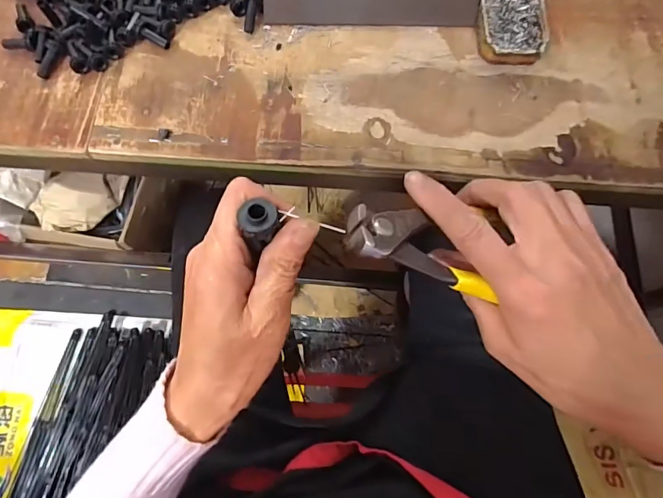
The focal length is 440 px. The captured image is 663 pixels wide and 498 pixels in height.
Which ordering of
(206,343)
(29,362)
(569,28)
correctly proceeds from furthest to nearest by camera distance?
(29,362) > (569,28) > (206,343)

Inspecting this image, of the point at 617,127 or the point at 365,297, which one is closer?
the point at 617,127

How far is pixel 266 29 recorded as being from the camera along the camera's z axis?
17.62 inches

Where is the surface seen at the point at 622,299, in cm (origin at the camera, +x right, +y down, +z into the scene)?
(14.6, 2.5, 23.7)

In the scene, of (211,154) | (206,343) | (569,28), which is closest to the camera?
(206,343)

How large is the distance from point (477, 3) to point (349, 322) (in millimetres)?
785

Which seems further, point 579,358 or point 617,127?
point 617,127

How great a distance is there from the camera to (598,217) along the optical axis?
0.979 m

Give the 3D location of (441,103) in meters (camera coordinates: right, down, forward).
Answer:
(0.107, -0.143, 0.436)

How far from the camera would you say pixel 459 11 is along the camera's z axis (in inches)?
17.66

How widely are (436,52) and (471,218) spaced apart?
0.928ft

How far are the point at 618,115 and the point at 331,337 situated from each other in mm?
790

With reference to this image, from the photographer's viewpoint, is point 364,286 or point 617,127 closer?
point 617,127

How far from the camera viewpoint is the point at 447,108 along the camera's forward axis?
0.434m

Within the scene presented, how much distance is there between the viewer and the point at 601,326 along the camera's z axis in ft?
0.747

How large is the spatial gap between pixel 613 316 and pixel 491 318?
5.6 centimetres

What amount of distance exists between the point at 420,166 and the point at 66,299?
3.373ft

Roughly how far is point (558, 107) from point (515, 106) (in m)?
0.041

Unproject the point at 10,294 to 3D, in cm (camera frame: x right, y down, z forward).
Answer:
(-83.8, 11.9, 110.5)

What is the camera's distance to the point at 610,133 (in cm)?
42.6

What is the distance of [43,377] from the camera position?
102.7cm

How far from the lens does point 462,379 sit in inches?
19.86

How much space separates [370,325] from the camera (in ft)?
3.585
